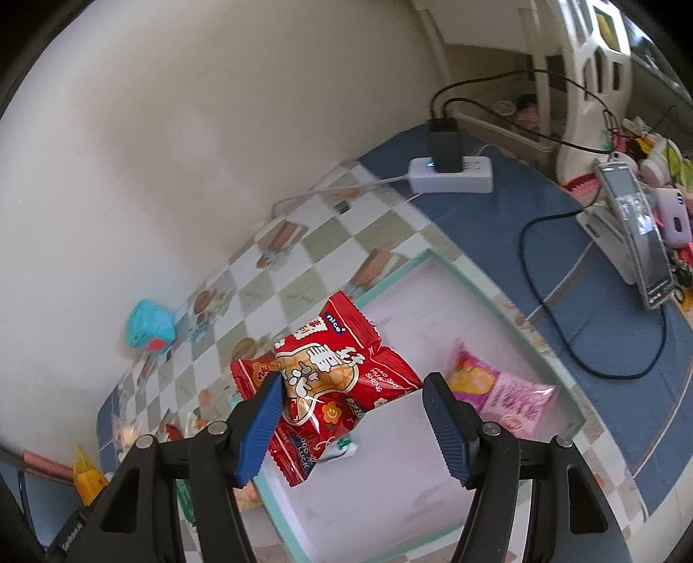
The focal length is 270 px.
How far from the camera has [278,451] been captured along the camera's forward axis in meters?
0.110

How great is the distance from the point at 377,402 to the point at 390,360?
19mm

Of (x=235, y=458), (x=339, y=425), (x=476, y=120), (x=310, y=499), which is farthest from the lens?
(x=476, y=120)

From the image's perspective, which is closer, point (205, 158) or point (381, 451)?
point (381, 451)

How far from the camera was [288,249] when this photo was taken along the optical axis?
0.399 m

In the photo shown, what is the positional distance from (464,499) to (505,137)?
0.509 m

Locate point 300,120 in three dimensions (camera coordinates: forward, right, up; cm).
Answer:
(34.7, -8.1, 29.7)

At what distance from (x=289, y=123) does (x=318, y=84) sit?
0.082m

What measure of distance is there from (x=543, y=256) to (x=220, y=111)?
1.528ft

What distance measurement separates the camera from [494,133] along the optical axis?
0.344m

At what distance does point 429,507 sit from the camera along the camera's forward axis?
0.593ft

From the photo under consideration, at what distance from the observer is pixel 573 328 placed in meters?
0.193

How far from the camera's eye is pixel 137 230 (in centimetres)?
33.3

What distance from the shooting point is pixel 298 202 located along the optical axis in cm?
42.5

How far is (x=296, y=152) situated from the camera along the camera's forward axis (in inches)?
15.22

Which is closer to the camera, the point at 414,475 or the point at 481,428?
the point at 481,428

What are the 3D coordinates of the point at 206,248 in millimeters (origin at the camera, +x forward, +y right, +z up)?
(429, -265, 104)
